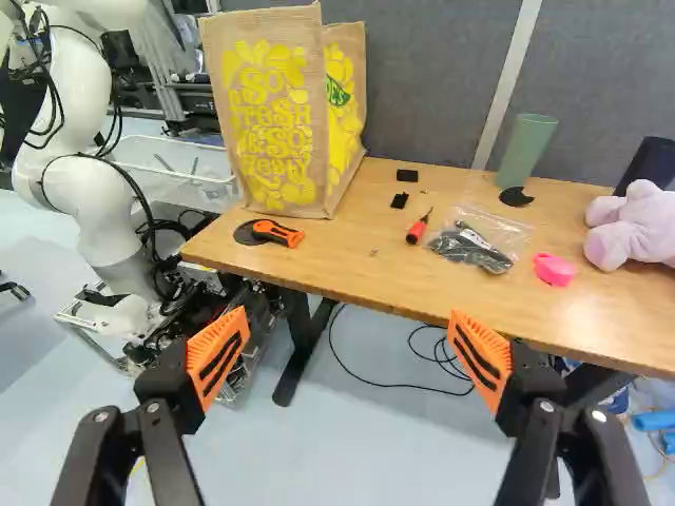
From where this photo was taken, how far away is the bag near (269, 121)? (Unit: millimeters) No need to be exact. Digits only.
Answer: 446
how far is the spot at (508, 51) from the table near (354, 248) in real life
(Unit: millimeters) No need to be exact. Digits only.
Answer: 666
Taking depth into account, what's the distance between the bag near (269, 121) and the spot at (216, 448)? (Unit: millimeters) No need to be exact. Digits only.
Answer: 926
